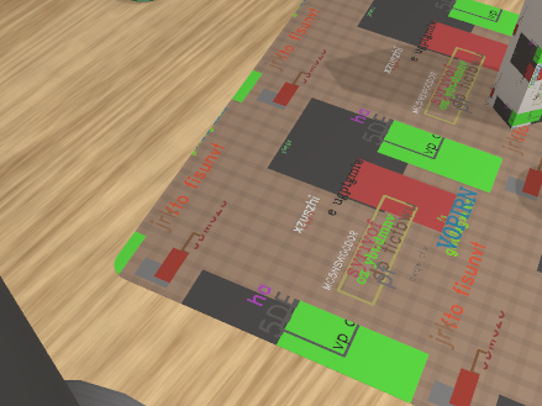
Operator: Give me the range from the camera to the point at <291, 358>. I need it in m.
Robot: The point at <291, 358> sits about 0.663 m away.
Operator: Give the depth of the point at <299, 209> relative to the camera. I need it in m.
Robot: Looks like 0.760 m.
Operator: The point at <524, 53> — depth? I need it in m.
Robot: It's 0.814 m away.
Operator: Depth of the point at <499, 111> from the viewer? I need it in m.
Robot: Approximately 0.865 m.
